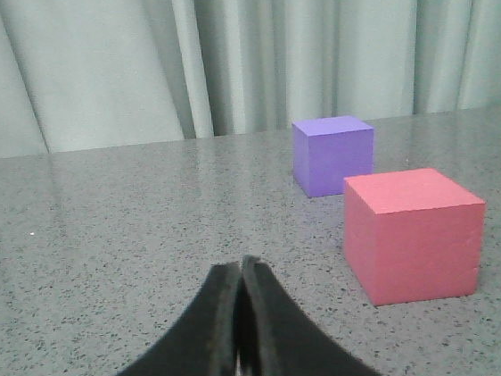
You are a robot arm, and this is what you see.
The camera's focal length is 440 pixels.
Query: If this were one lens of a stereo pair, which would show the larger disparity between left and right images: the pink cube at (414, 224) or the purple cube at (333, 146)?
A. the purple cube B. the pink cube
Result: B
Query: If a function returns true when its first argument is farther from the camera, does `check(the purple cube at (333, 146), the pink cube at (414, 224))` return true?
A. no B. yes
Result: B
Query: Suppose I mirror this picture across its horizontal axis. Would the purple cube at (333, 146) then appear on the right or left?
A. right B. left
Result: A
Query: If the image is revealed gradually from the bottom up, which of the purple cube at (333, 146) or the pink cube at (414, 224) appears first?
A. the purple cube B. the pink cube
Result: B
